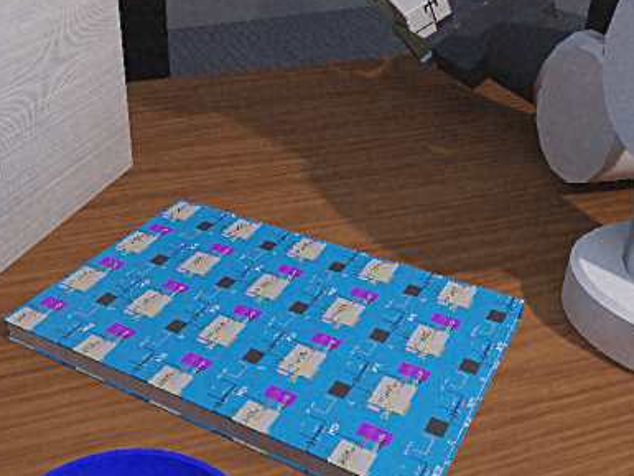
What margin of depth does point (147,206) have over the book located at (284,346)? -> 15.8 cm
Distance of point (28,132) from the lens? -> 48.0 cm
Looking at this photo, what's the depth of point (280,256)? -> 48.3 cm
